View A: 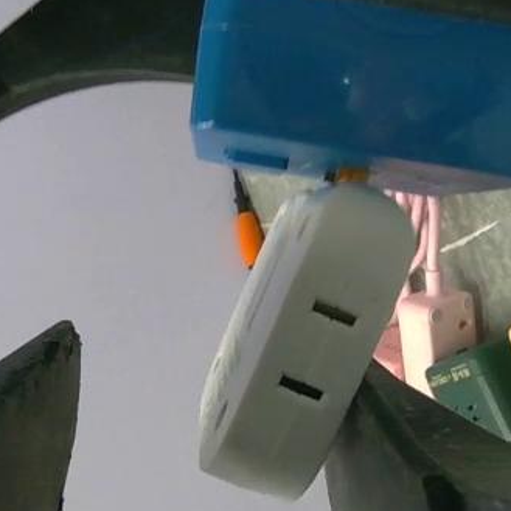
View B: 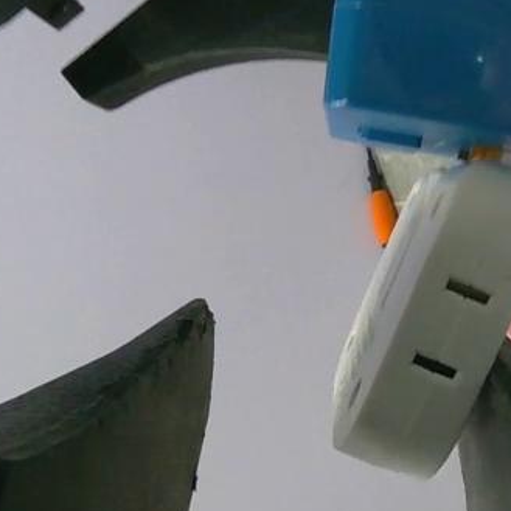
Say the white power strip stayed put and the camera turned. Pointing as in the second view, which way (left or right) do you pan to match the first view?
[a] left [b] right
[b] right
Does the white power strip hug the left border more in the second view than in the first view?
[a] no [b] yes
[a] no
